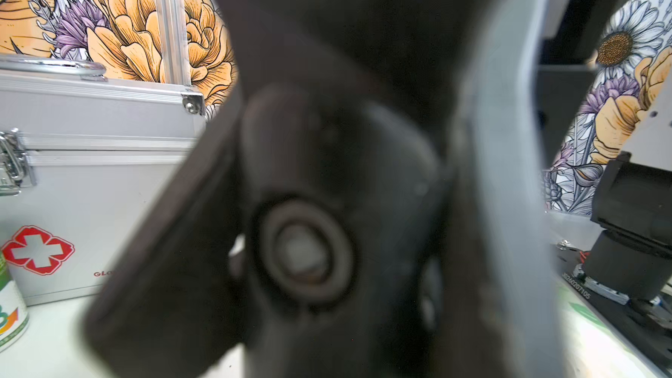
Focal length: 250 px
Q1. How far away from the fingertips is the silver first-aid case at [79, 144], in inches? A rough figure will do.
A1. 9

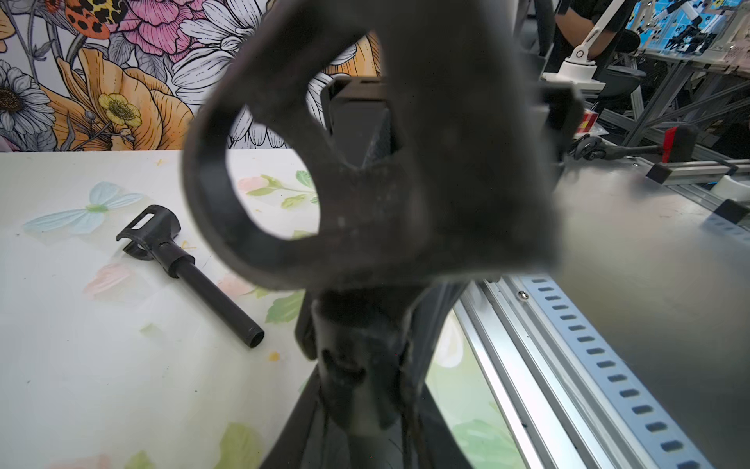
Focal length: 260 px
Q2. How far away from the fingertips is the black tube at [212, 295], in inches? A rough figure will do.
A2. 8

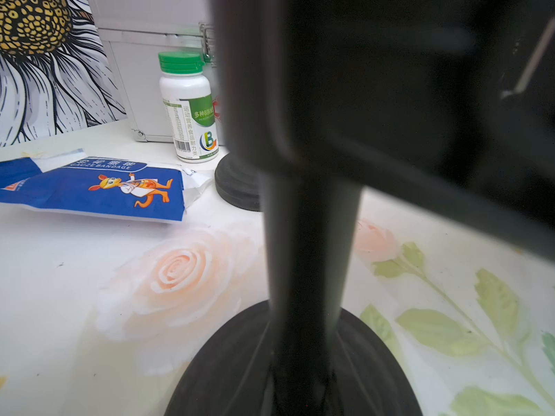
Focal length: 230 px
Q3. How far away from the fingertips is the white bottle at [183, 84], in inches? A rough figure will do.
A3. 10

